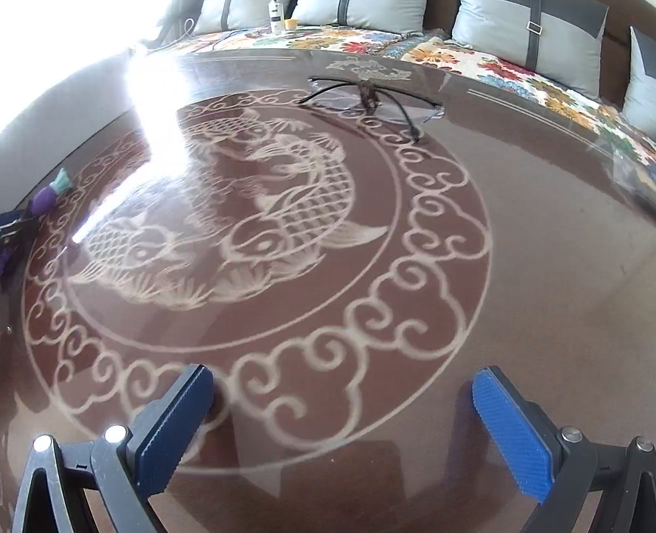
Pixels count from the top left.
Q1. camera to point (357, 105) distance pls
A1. About 25.9 centimeters

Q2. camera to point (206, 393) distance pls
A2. About 10.3 centimeters

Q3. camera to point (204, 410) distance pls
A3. About 10.0 centimeters

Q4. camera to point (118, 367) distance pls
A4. About 11.5 centimeters

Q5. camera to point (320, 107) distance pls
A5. About 25.7 centimeters

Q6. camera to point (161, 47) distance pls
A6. About 112.3 centimeters

